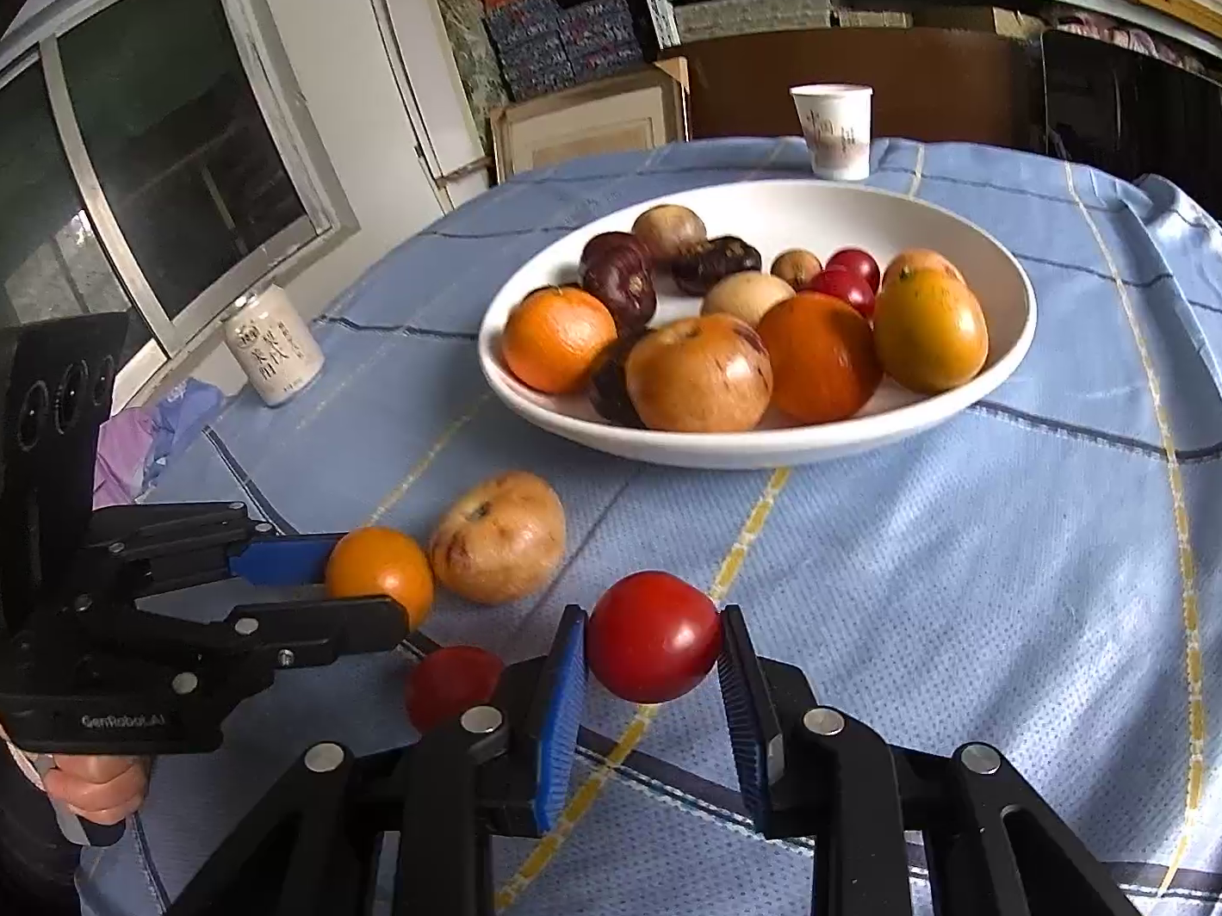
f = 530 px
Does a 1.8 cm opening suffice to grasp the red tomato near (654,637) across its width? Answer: No
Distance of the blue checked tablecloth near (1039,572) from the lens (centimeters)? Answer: About 13.1 cm from the camera.
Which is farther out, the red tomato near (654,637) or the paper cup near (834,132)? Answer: The farther one is the paper cup.
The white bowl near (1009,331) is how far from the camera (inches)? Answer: About 6.4 in from the camera.
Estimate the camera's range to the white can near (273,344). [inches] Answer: Close to 12.3 in.
